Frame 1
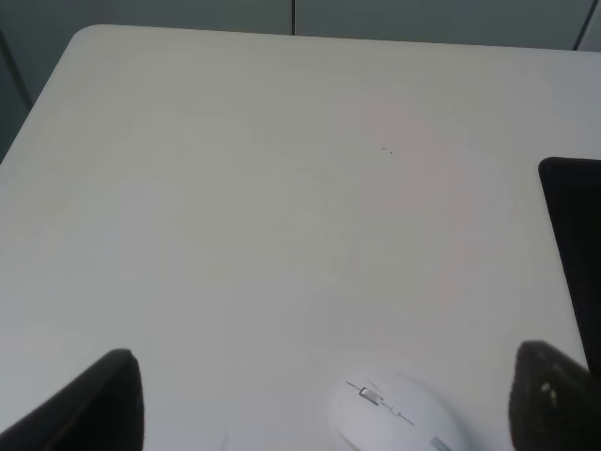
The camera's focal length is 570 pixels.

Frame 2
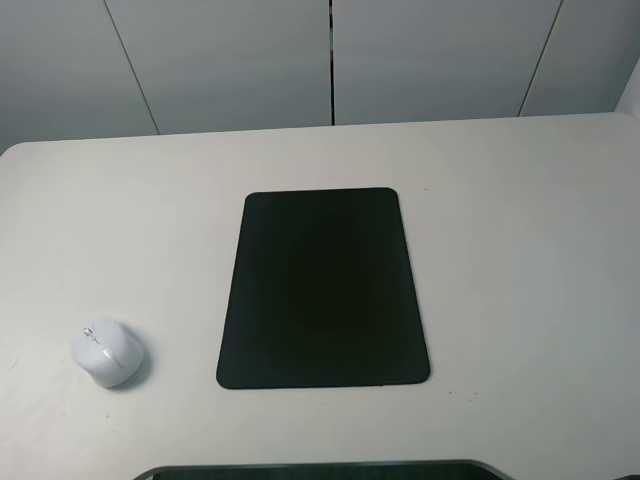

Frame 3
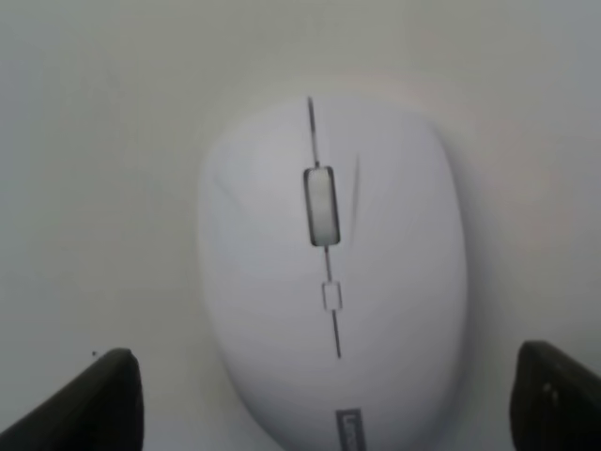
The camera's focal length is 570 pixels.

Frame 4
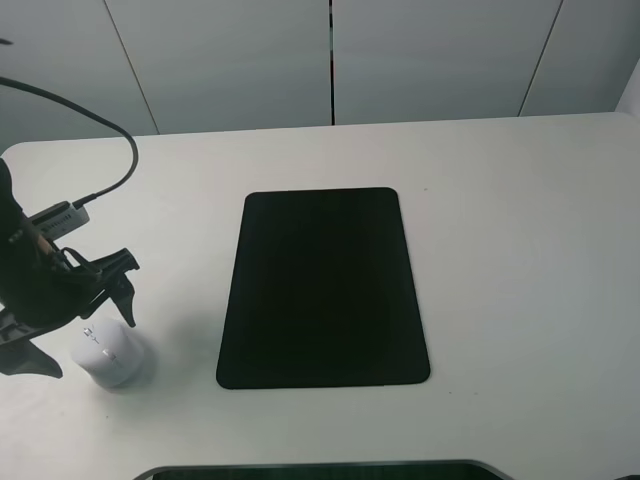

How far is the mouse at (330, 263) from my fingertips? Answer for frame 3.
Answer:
24 mm
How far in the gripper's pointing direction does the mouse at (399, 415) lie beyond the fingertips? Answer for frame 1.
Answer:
175 mm
